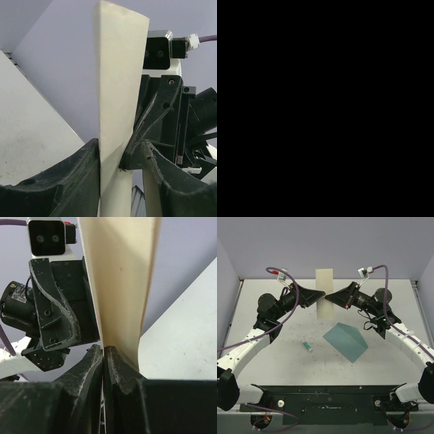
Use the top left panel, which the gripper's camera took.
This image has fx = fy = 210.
Question: what is distance of the sheet seen at (x=112, y=158) to the camera
A. 12 in B. 58 in C. 27 in D. 6 in
Answer: D

